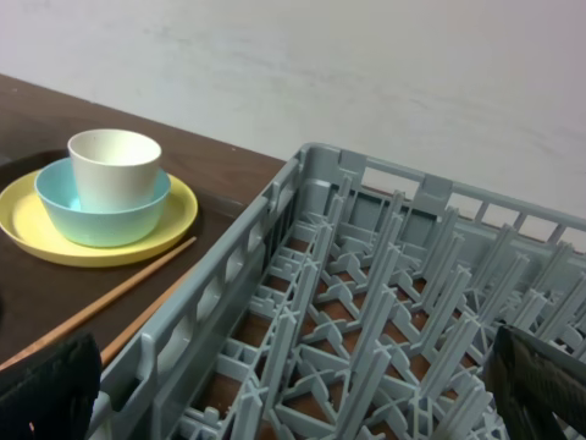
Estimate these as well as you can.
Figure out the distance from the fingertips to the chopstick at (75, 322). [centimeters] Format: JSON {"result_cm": 25.0}
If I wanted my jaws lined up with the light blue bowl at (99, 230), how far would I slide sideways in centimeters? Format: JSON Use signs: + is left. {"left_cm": 16.5}
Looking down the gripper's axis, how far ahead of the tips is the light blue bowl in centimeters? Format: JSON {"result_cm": 23.6}
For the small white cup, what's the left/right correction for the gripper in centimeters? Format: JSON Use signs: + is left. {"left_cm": 16.2}
